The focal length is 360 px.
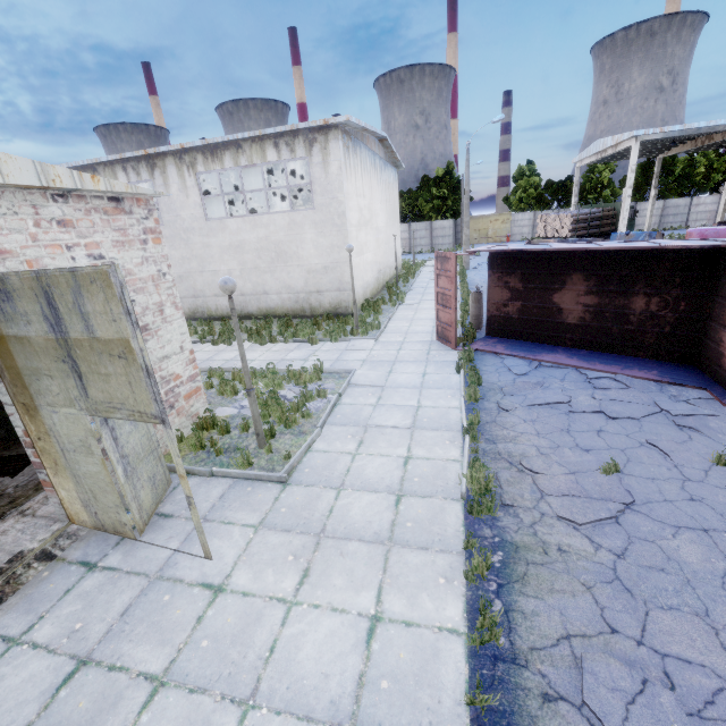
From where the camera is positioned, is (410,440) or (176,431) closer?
(410,440)

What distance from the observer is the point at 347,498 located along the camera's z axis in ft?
19.3

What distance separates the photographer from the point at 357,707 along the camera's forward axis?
10.9 ft

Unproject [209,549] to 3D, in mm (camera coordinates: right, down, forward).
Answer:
(-2021, 2454, 4773)

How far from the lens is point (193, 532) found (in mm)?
5492

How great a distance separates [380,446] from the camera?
23.6ft

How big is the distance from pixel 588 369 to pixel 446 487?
6.05 metres

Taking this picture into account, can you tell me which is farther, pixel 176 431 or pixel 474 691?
pixel 176 431

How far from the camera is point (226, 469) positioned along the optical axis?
6.68 metres

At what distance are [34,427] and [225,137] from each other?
1483 cm

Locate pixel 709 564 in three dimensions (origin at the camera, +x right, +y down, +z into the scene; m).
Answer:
(4.12, 2.40, 4.32)

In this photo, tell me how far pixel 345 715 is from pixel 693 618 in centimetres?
368

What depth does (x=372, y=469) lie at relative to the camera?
6543 millimetres

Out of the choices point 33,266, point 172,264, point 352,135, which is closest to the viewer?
point 33,266

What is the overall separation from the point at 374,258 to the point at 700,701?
67.6ft

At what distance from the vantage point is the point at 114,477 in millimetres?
6453

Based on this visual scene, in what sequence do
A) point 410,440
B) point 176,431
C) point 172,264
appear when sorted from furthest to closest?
point 172,264 → point 176,431 → point 410,440

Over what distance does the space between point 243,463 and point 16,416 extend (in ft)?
11.0

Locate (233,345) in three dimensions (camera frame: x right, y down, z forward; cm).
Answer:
(-520, -70, 1453)

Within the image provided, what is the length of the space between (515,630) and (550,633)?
0.35 m

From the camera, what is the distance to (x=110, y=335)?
3.87 m

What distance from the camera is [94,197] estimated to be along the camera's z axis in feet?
20.0

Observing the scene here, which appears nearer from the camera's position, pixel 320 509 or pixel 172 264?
pixel 320 509
